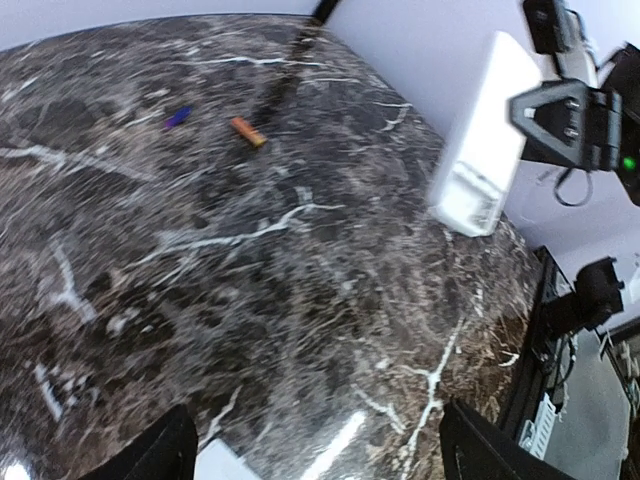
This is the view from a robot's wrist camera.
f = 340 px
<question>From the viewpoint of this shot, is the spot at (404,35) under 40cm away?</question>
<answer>no</answer>
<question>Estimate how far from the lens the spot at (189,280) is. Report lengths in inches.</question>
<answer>Roughly 9.9in.</answer>
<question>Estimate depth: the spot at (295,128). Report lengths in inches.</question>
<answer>It's about 15.9in away.</answer>
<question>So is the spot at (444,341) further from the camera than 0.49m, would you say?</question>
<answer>no</answer>
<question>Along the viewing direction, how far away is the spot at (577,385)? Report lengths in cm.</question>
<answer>About 44.3cm from the camera.</answer>
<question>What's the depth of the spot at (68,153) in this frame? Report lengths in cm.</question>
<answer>24.7cm.</answer>
